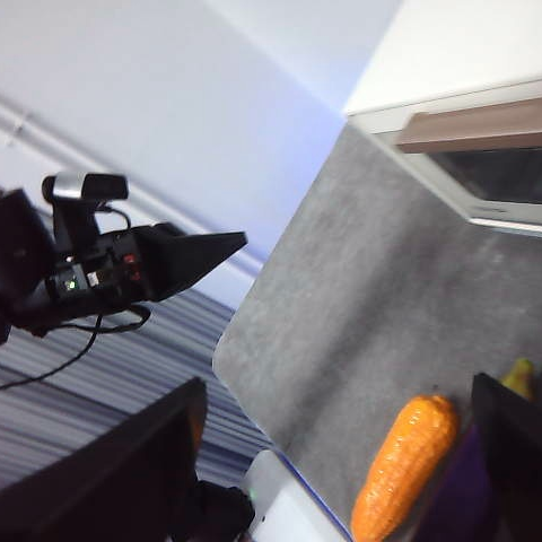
Measured along the approach axis, the fingertips are short of the eggplant by 16.8cm.
The lateral correction needed for the corn cob is to the right.
From the lens, the corn cob is about 40.4cm away.
To be in line with the eggplant, the fingertips should slide 9.0cm to the right.
